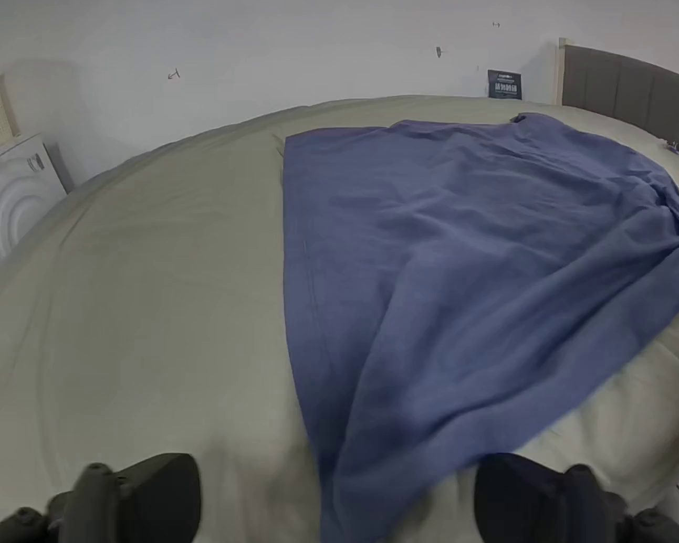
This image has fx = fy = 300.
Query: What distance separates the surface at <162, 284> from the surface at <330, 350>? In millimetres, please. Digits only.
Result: 161
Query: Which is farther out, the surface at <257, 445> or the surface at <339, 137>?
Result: surface at <339, 137>
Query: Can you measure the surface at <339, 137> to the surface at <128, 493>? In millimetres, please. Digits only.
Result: 479
